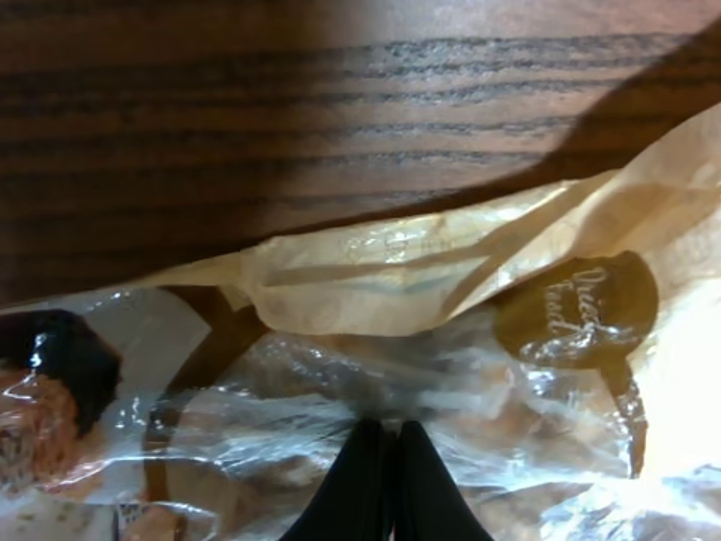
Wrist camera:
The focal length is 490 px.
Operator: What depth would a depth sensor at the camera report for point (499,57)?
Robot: Seen from the camera, point (499,57) lies at a depth of 8.3 cm.
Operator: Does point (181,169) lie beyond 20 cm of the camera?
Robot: No
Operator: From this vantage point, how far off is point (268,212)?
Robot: The estimated depth of point (268,212) from the camera is 9.2 cm.
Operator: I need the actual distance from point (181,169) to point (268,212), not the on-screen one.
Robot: In the real scene, point (181,169) and point (268,212) are separated by 1.7 cm, point to point.
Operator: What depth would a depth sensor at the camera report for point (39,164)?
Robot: In camera coordinates, point (39,164) has a depth of 8.4 cm.
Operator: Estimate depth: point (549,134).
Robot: Along the camera's viewing axis, point (549,134) is 9.0 cm out.
